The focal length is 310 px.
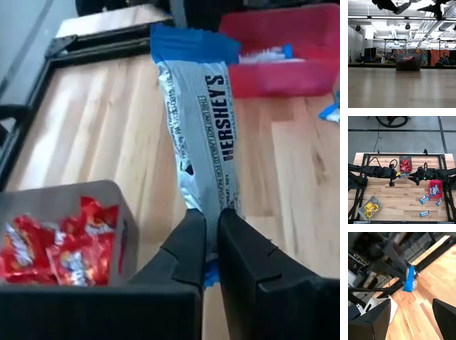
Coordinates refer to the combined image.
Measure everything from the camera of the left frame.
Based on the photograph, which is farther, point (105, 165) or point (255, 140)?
point (105, 165)

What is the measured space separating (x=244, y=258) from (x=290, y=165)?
1.123ft

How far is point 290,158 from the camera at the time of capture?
38.8 cm

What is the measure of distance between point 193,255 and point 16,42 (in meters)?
3.10

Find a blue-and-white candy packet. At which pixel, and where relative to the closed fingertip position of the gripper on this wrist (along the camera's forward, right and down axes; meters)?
(199, 123), offset (-0.007, -0.005, -0.036)

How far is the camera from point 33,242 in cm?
32.6

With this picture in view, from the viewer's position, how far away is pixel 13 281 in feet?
1.06

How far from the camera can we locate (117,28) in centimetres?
63.6

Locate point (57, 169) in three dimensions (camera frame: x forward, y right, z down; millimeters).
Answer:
(482, -174, -1)

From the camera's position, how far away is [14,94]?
2.21m

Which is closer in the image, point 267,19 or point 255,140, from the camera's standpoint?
point 255,140

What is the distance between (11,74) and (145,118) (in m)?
2.31

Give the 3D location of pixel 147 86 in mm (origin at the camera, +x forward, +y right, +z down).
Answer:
(538, -38, -146)

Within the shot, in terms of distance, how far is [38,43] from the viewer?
2.55 metres

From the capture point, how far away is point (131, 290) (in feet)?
0.12

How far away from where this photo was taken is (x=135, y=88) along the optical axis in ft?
1.78

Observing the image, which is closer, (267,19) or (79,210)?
(79,210)

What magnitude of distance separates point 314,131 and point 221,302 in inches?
9.82
